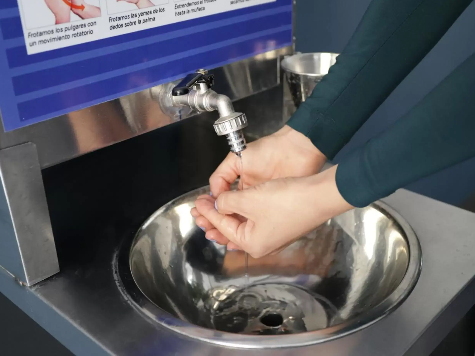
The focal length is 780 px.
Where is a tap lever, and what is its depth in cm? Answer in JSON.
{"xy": [192, 82], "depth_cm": 85.0}
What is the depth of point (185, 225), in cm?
95.8
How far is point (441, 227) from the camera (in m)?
0.912
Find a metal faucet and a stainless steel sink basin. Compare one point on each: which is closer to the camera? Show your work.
Metal faucet: at (206, 101), depth ≈ 84.4 cm
Stainless steel sink basin: at (270, 284), depth ≈ 95.1 cm
Comparison: 84.4 < 95.1
Closer: metal faucet
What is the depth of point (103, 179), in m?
0.948
